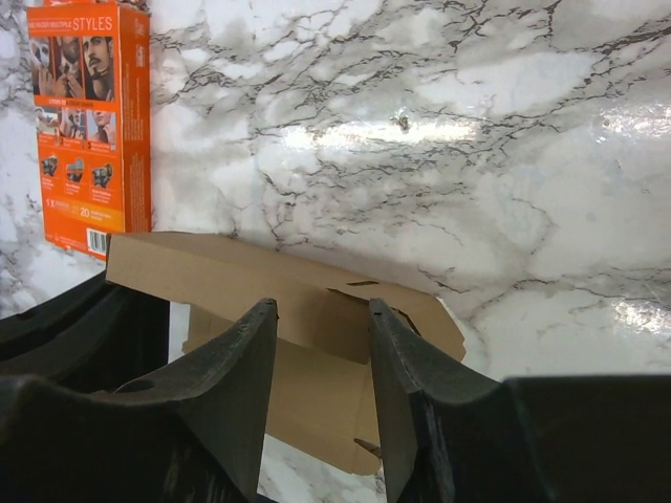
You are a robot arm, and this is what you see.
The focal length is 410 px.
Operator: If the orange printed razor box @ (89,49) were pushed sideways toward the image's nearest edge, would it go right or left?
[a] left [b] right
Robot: [a]
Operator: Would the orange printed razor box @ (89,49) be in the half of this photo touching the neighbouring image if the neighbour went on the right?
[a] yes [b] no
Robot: [b]
